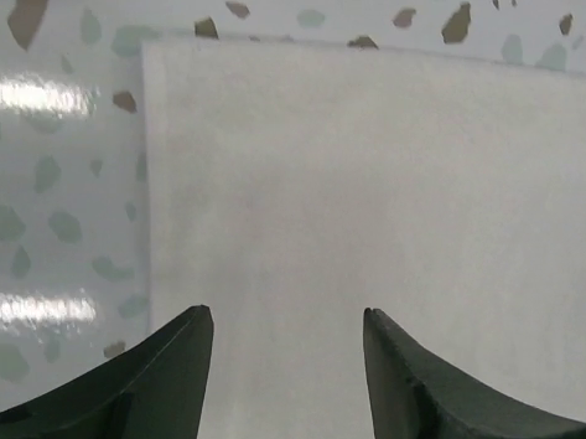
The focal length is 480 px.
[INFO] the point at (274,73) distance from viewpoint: 0.24 metres
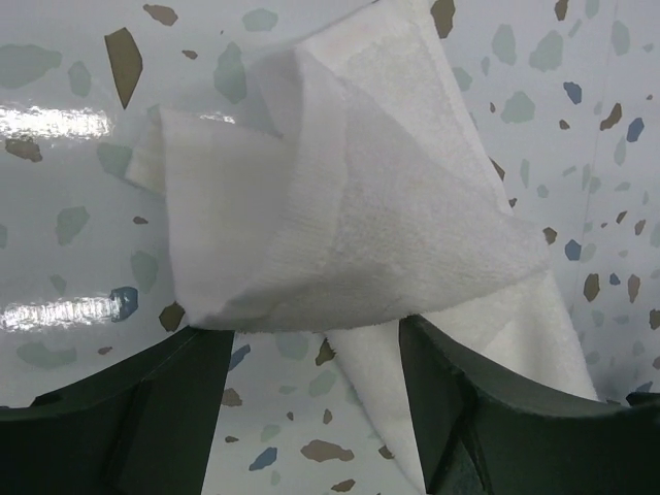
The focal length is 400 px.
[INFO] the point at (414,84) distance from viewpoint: 0.19 metres
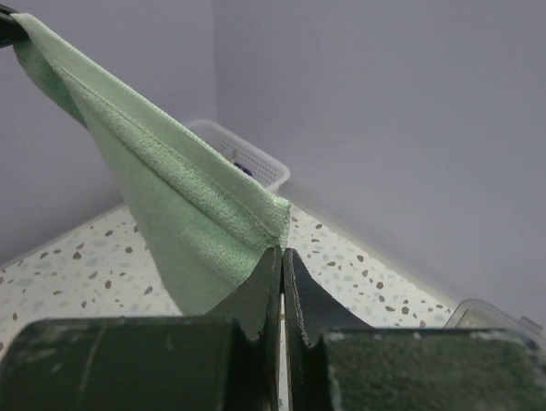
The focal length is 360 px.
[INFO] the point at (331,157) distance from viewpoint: 0.80 metres
